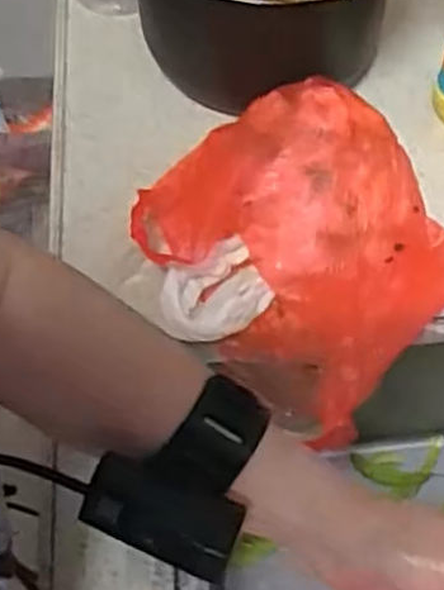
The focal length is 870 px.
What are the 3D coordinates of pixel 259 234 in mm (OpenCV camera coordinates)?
(29, -47, 670)

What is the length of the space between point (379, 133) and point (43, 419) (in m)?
0.37

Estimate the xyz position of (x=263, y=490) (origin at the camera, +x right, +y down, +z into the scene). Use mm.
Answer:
(20, 93, 414)

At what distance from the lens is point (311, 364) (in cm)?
64.6

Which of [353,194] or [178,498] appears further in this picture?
[353,194]

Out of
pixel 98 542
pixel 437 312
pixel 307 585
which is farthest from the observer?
pixel 307 585

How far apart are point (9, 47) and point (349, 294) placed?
104.8 centimetres

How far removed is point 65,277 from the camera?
1.371ft

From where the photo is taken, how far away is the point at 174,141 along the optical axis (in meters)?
0.77

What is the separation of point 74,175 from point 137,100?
103mm

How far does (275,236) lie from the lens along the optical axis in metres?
0.66

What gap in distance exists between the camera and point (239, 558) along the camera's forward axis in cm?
75.9

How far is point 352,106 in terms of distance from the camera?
0.67 meters

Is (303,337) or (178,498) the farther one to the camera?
(303,337)

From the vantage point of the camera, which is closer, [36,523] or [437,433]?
[36,523]

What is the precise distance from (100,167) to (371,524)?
0.45 meters

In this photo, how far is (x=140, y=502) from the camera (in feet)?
1.27

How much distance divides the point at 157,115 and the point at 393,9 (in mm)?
275

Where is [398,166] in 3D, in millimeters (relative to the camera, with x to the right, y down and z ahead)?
(137, -100, 659)

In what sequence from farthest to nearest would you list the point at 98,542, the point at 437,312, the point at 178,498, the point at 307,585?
the point at 307,585 → the point at 437,312 → the point at 98,542 → the point at 178,498

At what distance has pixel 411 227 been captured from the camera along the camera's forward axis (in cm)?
64.7

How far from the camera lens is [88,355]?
406mm

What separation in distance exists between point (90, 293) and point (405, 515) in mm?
183
